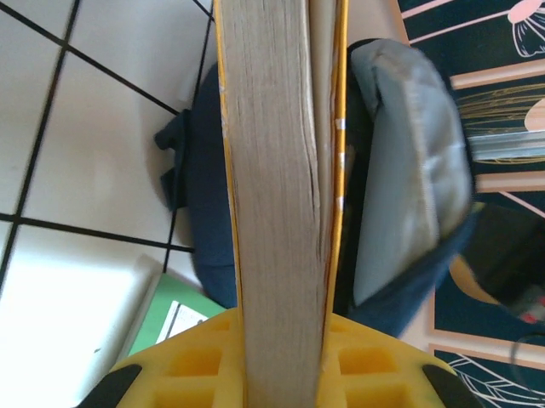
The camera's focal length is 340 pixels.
I want to know how far the yellow book at pixel [278, 170] is from the spot at [468, 49].
[1] 0.372m [2] 0.866m [3] 0.568m [4] 0.244m
Answer: 3
Find the depth of the yellow book at pixel [278, 170].
[1] 0.053m [2] 0.018m [3] 0.031m [4] 0.011m
Answer: 1
Hey, which is nearer the camera, the spot at [289, 255] or the spot at [477, 43]?
[1] the spot at [477, 43] [2] the spot at [289, 255]
Answer: 2
